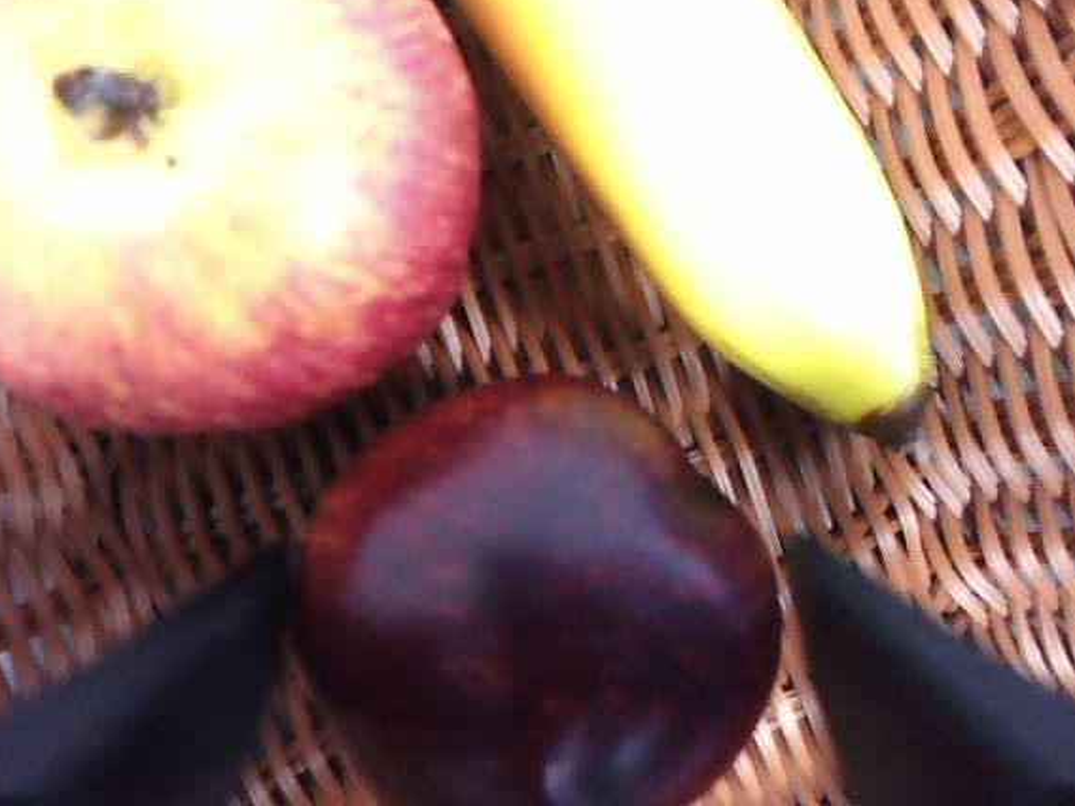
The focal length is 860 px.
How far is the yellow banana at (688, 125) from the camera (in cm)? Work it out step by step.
True span ≈ 3.5 cm
Opposite edges: (592, 192), (809, 43)
Apparent span = sqrt((809 - 592)^2 + (192 - 43)^2) = 263 px
Depth = focal length * true span / apparent span = 860 * 3.5 / 263 = 11.4 cm
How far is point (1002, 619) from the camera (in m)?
0.15
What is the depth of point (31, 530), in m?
0.14
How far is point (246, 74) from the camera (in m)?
0.09
